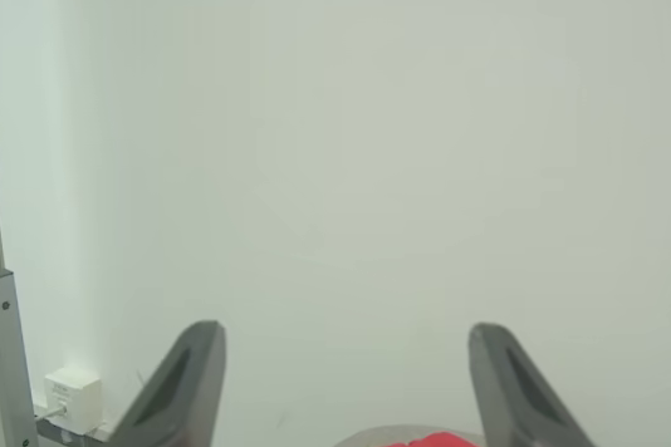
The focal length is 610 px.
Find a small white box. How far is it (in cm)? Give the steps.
Location: (76, 408)
Opposite edges: (74, 368), (74, 432)
Size in pixels = 432 - 368 = 64 px
Actual size: about 10.5 cm
Depth = focal length * actual size / size in pixels = 610 * 10.5 / 64 = 100.1 cm
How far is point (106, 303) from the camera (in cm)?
95.3
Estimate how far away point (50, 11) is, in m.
0.87
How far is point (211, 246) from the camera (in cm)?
82.9
